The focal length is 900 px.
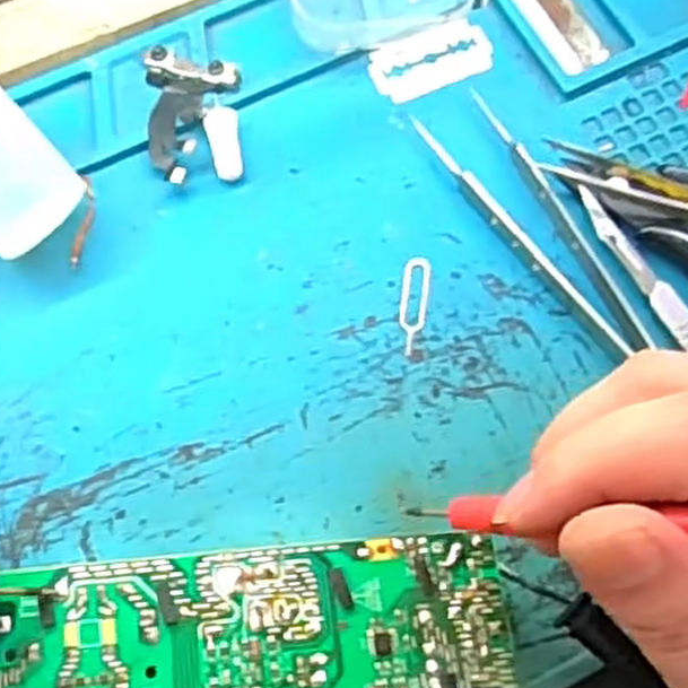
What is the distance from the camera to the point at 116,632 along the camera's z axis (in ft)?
0.741

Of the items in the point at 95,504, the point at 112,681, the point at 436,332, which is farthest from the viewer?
the point at 436,332

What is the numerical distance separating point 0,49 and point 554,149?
196 millimetres

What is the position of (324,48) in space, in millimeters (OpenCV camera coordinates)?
(-8, -103, 315)

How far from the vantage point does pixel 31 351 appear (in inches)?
10.78

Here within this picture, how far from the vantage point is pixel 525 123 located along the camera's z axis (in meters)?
0.312

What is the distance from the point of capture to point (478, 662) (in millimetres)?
230

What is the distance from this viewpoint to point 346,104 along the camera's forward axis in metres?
0.313

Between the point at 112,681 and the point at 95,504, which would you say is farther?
the point at 95,504

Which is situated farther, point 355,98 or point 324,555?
point 355,98

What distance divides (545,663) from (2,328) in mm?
190

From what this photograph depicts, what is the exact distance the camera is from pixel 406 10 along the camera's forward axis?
32.4 centimetres

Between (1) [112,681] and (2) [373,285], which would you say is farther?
(2) [373,285]

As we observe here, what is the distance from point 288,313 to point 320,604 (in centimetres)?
9.5

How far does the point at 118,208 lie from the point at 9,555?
0.117 meters

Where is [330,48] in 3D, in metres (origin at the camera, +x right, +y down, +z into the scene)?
(-0.006, -0.102, 0.315)

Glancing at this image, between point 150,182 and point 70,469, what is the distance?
0.326 feet

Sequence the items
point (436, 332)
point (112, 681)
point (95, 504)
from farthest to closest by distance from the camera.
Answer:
point (436, 332) > point (95, 504) > point (112, 681)

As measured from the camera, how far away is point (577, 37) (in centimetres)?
32.8

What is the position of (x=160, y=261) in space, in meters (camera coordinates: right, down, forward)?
(-0.061, -0.027, 0.289)

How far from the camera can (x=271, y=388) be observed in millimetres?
276

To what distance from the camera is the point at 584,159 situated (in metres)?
0.304

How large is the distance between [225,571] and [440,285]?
0.380 feet
